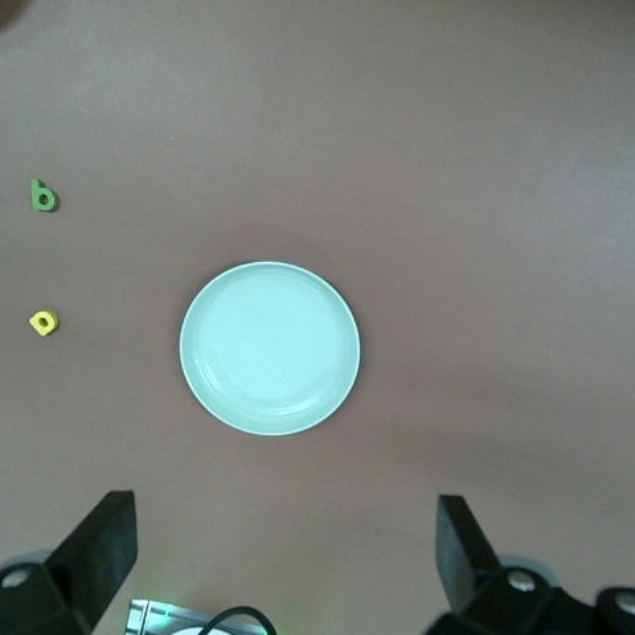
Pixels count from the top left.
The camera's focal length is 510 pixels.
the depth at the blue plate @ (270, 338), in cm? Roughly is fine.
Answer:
58 centimetres from the camera.
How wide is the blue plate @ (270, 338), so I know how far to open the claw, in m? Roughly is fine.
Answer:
The blue plate @ (270, 338): about 0.20 metres.
